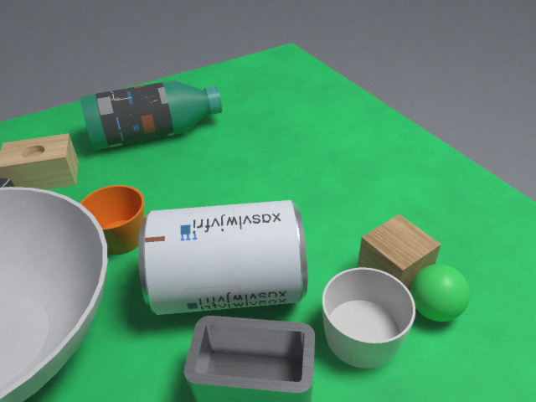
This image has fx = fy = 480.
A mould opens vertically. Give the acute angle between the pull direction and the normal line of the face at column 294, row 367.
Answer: about 0°
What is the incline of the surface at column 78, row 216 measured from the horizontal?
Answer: about 73°
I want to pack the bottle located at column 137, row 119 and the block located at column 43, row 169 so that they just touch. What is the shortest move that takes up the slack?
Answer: about 0.018 m
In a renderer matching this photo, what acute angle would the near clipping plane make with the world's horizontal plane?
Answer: about 48°
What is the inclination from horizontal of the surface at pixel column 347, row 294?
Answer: about 82°
